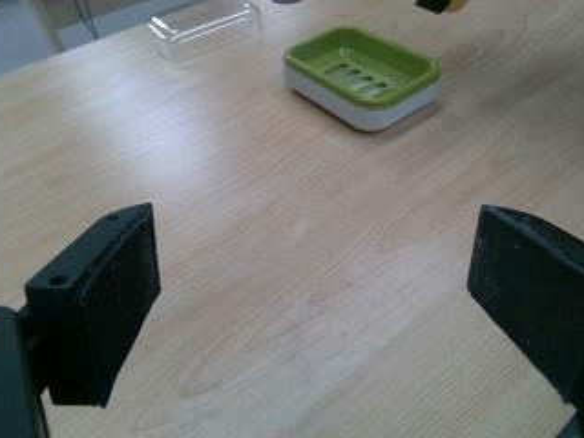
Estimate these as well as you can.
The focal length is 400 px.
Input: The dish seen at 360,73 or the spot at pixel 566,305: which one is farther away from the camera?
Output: The dish seen at 360,73.
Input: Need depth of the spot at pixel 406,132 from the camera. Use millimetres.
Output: 345 mm.
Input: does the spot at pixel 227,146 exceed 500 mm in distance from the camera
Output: No.
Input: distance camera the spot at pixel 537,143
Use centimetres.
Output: 32.7 cm.
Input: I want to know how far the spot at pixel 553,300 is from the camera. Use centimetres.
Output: 7.5 cm.
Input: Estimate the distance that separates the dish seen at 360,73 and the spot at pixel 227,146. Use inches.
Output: 6.1 in.
